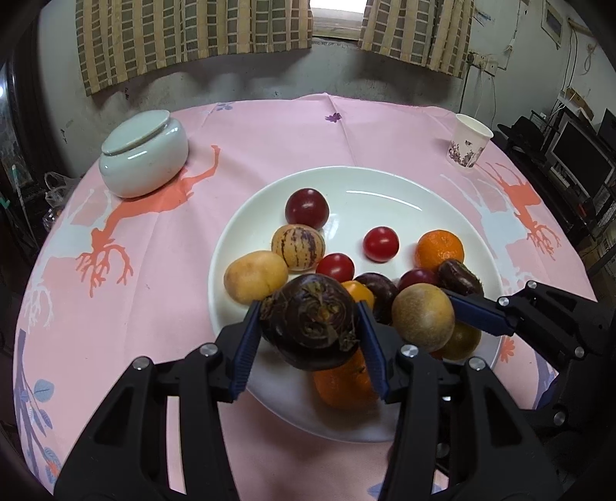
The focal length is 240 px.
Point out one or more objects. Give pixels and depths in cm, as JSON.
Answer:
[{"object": "dark purple fruit", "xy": [310, 321], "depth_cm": 9.6}, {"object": "white plate", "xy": [384, 184], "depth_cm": 25.0}]

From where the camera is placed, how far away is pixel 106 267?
0.18 meters

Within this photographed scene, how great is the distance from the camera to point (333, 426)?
10.8cm

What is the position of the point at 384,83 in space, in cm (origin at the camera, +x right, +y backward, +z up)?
(31.6, -78.0, 66.8)

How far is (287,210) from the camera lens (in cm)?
20.6

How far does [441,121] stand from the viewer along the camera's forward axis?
0.43 meters

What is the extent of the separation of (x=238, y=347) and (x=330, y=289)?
1.89 inches

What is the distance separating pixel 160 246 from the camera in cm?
20.8

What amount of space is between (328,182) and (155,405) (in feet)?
0.79

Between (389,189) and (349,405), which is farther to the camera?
(389,189)

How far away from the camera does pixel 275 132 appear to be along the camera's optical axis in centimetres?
33.8

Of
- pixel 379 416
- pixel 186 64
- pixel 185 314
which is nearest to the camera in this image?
pixel 379 416

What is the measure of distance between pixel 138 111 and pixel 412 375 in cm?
114.9

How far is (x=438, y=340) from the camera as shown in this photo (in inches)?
4.14

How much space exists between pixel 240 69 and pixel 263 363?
3.077 feet

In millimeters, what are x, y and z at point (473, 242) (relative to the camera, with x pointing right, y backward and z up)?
(172, -202, 3)

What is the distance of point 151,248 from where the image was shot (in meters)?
0.20

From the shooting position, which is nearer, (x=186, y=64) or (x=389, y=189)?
(x=389, y=189)
